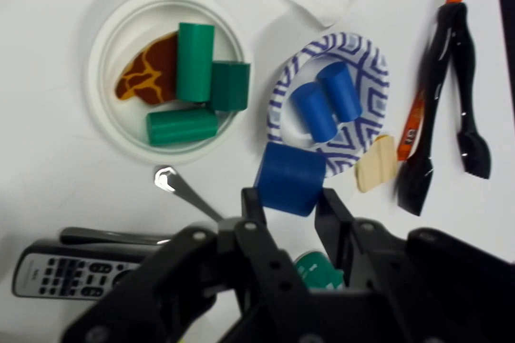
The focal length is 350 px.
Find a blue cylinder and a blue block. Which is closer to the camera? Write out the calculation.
Blue cylinder: at (308, 99), depth ~ 35.1 cm
Blue block: at (289, 181), depth ~ 16.5 cm
Compare the depths: 16.5 < 35.1
Answer: blue block
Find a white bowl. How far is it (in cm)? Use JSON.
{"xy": [145, 19], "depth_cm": 27.9}
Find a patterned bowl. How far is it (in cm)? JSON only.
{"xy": [345, 46], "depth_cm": 32.9}
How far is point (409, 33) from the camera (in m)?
0.399
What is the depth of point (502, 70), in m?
0.484
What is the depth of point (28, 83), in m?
0.275
